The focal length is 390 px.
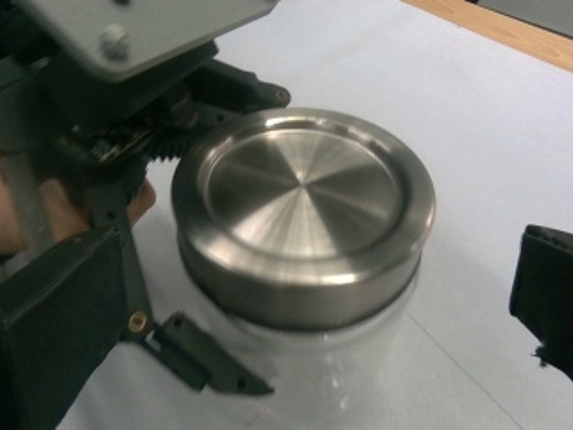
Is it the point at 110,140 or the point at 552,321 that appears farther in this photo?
the point at 110,140

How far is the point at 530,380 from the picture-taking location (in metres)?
0.205

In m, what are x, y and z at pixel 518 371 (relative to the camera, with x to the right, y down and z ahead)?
(0.124, 0.084, 0.208)

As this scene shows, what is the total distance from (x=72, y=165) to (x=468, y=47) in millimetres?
423

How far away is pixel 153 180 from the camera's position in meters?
0.317

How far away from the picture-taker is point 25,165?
0.132 meters

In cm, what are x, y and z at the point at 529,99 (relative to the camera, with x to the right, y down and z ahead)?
(22.2, -10.6, 35.6)

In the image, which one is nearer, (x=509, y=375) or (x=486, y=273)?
(x=509, y=375)

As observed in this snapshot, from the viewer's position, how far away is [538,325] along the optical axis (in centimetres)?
8.5

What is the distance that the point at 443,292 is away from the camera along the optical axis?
240 mm

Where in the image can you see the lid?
(303,210)

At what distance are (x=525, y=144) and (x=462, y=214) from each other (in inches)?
3.92

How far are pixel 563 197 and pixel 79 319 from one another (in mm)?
319

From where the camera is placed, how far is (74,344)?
0.068 m

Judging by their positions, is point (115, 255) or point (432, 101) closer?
point (115, 255)

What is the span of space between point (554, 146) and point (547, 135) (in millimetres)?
14

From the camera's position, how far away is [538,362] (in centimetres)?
21.0

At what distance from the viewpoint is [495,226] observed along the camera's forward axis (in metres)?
0.269
